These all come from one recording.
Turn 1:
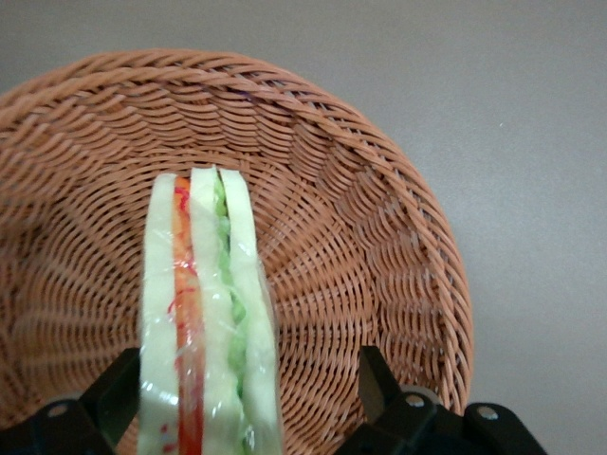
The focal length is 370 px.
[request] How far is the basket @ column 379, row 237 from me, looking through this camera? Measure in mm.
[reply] It's about 204 mm away.
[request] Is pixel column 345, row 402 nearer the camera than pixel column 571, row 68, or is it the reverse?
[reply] That would be pixel column 345, row 402.
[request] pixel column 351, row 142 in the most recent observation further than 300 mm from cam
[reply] No
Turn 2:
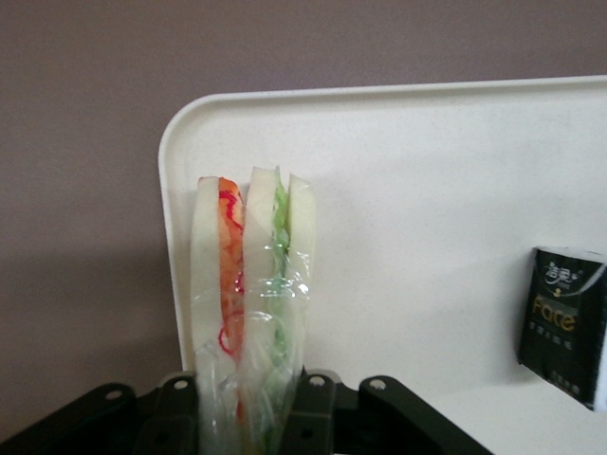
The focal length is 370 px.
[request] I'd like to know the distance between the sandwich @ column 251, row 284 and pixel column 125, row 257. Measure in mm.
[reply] Straight line: 106 mm.
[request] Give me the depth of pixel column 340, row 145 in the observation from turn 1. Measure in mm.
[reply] 179 mm, roughly.
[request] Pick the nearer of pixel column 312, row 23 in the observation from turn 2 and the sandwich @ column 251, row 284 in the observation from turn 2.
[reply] The sandwich @ column 251, row 284 in the observation from turn 2, I think.
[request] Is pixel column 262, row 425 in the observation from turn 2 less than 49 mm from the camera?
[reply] No
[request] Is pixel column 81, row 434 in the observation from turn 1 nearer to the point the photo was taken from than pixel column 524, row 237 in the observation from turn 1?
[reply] Yes
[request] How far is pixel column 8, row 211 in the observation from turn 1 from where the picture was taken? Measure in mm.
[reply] Its depth is about 194 mm.
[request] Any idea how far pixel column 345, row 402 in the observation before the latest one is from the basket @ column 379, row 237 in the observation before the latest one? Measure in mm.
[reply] Roughly 112 mm in a straight line.
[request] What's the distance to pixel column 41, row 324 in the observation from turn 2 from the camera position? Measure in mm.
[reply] Pixel column 41, row 324 in the observation from turn 2 sits about 202 mm away.
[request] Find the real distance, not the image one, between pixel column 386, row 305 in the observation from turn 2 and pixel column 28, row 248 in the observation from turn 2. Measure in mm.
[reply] 200 mm or so.
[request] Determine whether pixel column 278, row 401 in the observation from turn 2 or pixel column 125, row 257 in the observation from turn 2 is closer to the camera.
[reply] Pretty sure it's pixel column 278, row 401 in the observation from turn 2.
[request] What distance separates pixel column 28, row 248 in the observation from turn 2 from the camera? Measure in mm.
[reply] Roughly 197 mm from the viewpoint.
